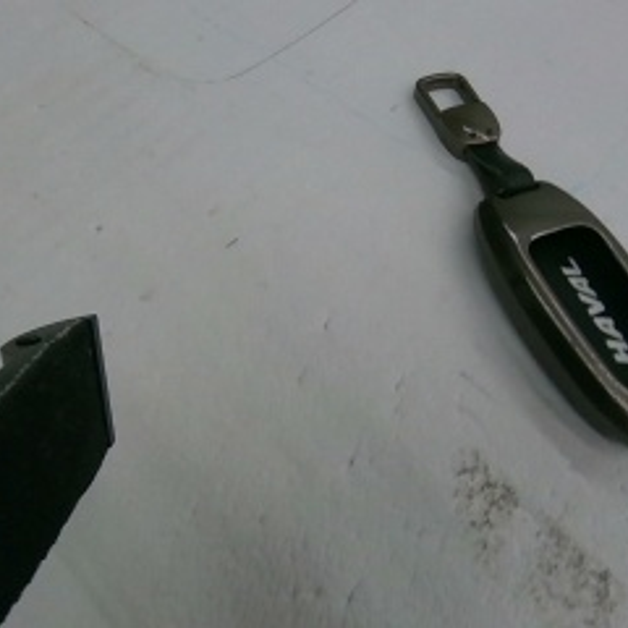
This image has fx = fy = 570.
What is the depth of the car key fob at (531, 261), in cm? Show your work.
Real size ≈ 3.7 cm
Edge pixels: (495, 286), (595, 219)
Apparent size = sqrt((595 - 495)^2 + (286 - 219)^2) = 120 px
Distance from the camera = focal length * real size / apparent size = 570 * 3.7 / 120 = 17.6 cm
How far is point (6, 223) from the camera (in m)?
0.19
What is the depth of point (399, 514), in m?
0.15
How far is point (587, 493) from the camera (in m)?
0.15
